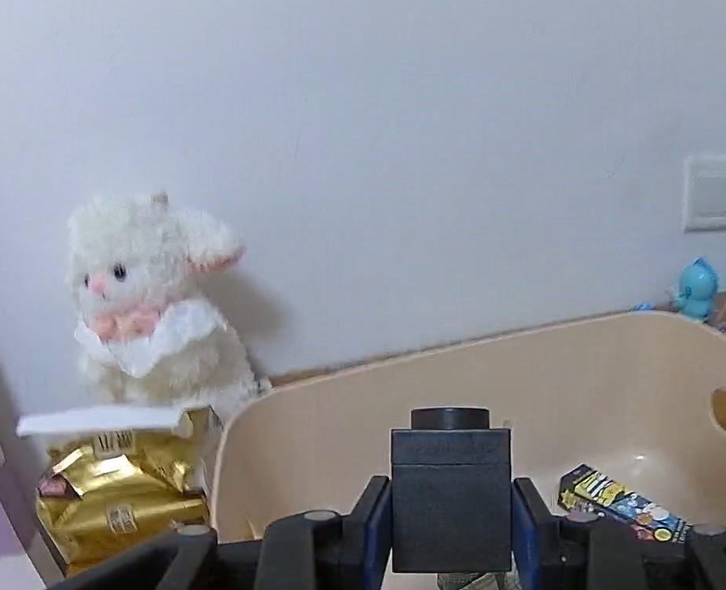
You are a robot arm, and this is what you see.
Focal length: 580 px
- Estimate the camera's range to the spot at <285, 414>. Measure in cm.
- 33.2 cm
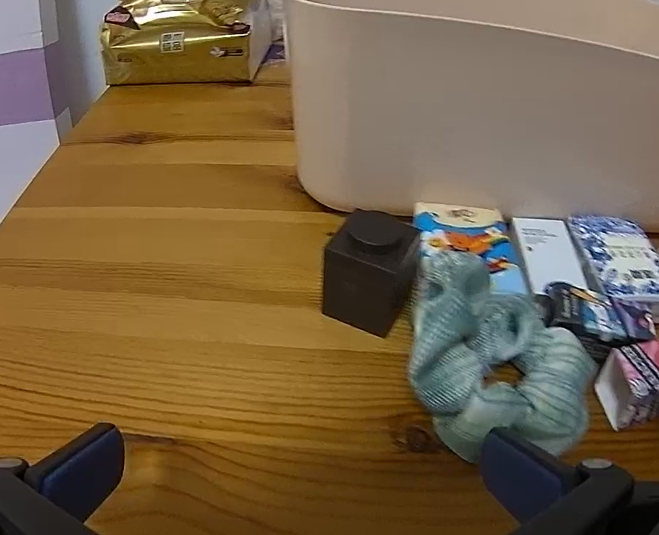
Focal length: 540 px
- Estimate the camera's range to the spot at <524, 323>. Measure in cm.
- 21.0 cm
